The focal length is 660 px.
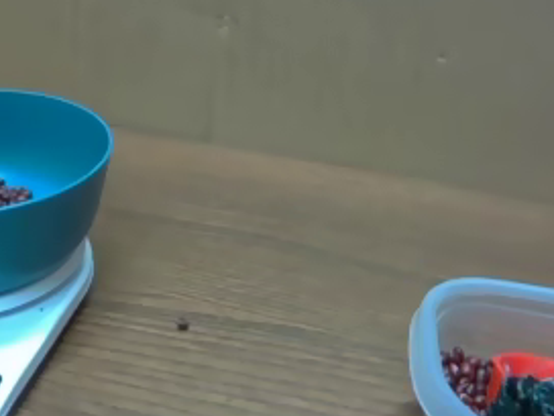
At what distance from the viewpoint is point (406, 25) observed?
577mm

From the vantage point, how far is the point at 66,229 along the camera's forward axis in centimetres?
33.0

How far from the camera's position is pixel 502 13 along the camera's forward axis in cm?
56.2

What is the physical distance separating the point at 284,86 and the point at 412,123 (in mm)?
118

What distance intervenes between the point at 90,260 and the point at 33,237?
0.093 meters

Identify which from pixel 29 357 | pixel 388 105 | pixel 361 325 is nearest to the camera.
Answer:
pixel 29 357

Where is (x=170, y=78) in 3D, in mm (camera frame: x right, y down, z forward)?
(-104, -125, 628)

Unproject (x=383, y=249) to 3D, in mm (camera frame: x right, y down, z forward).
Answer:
(77, 30, 511)

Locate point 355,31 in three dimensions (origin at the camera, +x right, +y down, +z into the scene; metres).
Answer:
(0.067, -0.154, 0.586)

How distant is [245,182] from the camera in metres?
0.581

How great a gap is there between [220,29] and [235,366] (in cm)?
33.9

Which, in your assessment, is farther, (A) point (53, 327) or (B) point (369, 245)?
(B) point (369, 245)

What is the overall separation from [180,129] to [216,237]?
7.53 inches

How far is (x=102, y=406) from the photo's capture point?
334mm

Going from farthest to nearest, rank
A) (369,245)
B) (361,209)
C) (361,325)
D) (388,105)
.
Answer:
1. (388,105)
2. (361,209)
3. (369,245)
4. (361,325)

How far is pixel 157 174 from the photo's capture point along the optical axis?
57.1 centimetres

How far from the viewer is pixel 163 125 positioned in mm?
650

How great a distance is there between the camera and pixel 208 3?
59.3 cm

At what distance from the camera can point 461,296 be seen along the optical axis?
1.109ft

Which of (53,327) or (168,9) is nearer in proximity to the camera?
(53,327)

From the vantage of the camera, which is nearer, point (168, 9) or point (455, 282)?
point (455, 282)

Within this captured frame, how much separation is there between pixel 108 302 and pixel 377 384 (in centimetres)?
16.4

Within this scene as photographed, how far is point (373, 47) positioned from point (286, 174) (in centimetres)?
13.4
